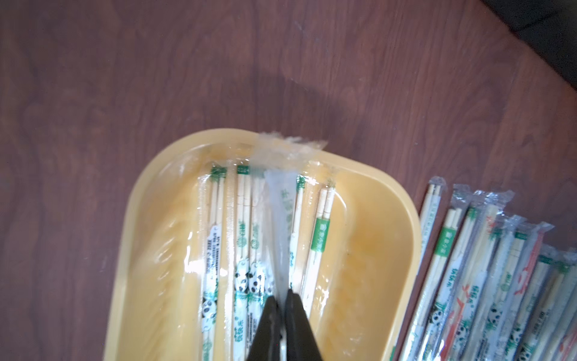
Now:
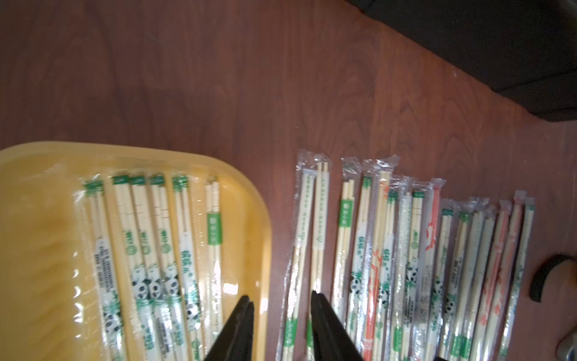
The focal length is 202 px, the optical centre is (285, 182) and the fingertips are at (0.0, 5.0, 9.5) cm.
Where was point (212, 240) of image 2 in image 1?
[317, 246]
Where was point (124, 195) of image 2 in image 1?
[245, 185]
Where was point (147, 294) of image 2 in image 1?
[246, 287]
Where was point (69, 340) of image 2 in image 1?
[170, 319]
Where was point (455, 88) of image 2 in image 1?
out of view
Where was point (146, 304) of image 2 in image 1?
[244, 297]
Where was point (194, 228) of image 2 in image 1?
[301, 230]
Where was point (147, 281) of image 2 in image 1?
[249, 275]
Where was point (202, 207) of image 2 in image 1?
[311, 211]
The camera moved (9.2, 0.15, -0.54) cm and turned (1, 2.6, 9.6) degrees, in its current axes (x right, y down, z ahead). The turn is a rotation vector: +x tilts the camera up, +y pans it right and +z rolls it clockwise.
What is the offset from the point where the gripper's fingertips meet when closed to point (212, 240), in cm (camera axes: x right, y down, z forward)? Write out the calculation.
Match in image 1: (317, 246)
Lens distortion: small
With the camera's turn undone = (317, 246) rotated by (-1, -2.6, -9.6) degrees = (318, 244)
Parallax in x = 318 − 212 = 106 px
Pixels from centre = 318 − 285 = 33 px
Depth = (focal length × move right − pixels from centre × move ahead) / parallax = (202 × 9.2 − 33 × (-0.54)) / 106 = (1858.4 − (-17.82)) / 106 = 1876.22 / 106 = 17.7 cm
Right of the camera ≈ -6.4 cm
Down from the camera ≈ 4.8 cm
From the fingertips = (right, down, depth) − fingertips = (-6.4, 4.8, 17.7) − (0.0, 5.0, 9.5) = (-6.4, -0.2, 8.2) cm
Between the fingers? no
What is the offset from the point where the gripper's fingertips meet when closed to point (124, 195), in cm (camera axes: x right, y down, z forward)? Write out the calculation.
Match in image 1: (245, 185)
Lens distortion: small
With the camera's turn undone = (245, 185) rotated by (-1, -2.6, -9.6) degrees = (237, 196)
Parallax in x = 237 − 124 = 113 px
Pixels from centre = 237 − 285 = -48 px
Depth = (focal length × move right − pixels from centre × move ahead) / parallax = (202 × 9.2 − (-48) × (-0.54)) / 113 = (1858.4 − 25.92) / 113 = 1832.48 / 113 = 16.2 cm
Right of the camera = (x − centre x) × depth / focal length = (124 − 285) × 16.2 / 202 = -12.9 cm
Down from the camera = (y − centre y) × depth / focal length = (195 − 182) × 16.2 / 202 = 1.0 cm
From the fingertips = (right, down, depth) − fingertips = (-12.9, 1.0, 16.2) − (0.0, 5.0, 9.5) = (-12.9, -4.0, 6.7) cm
Between the fingers? no
